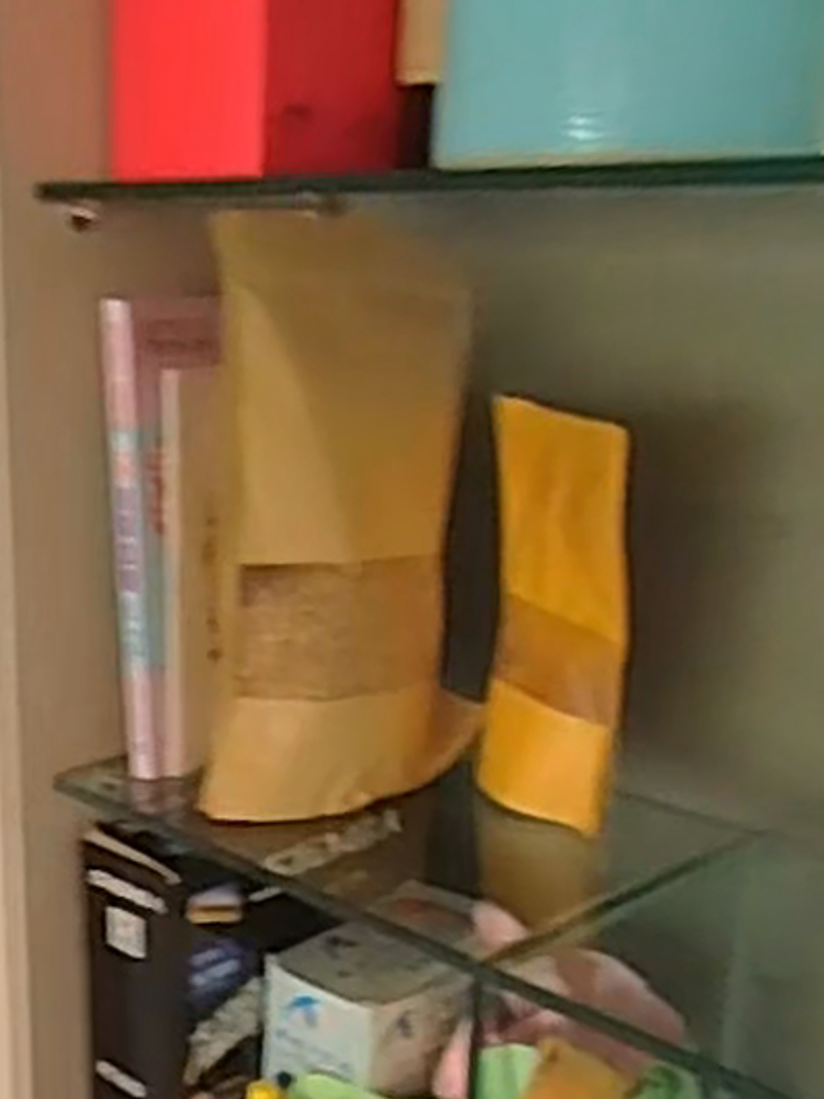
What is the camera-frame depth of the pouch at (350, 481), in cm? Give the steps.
Edges: (343, 213), (331, 817)
Physical span parallel to the image plane ≈ 28.6 cm
Span in pixels = sqrt((343 - 331)^2 + (817 - 213)^2) = 604 px
Focal length ≈ 1510 px
Depth = focal length * physical span / span in pixels = 1510 * 28.6 / 604 = 71.5 cm
